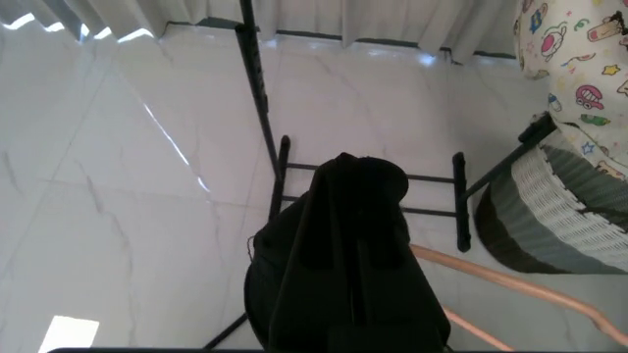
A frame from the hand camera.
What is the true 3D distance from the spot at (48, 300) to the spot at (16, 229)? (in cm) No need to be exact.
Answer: 33 cm
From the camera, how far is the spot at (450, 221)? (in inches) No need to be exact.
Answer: 49 in
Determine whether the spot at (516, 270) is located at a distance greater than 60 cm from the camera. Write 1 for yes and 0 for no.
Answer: 1
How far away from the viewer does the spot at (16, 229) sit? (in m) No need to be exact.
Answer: 1.20 m
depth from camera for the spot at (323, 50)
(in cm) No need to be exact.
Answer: 159 cm
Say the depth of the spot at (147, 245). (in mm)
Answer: 1190 mm
